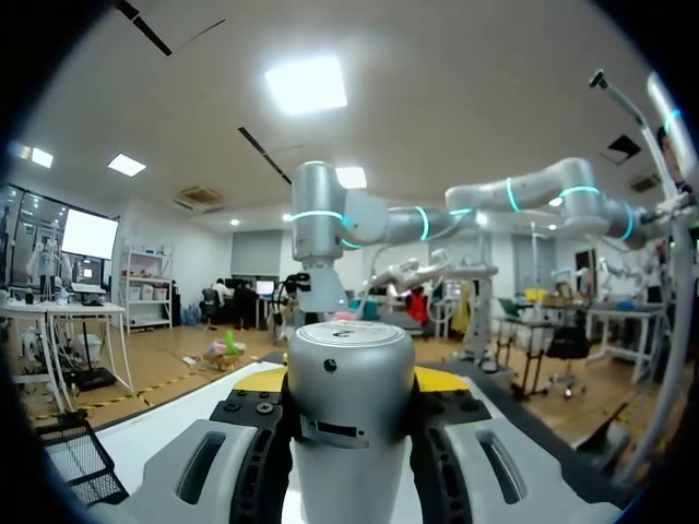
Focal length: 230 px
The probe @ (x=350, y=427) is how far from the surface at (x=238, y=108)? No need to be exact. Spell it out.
Two hundred fifty-two centimetres.
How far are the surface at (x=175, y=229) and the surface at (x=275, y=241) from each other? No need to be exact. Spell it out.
Two hundred forty-four centimetres.
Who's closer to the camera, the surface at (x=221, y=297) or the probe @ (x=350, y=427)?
The probe @ (x=350, y=427).
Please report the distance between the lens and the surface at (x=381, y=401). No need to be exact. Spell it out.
Seven centimetres.
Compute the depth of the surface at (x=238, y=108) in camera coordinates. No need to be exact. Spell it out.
One hundred sixty-three centimetres.
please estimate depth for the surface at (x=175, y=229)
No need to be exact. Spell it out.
Three hundred ninety centimetres.
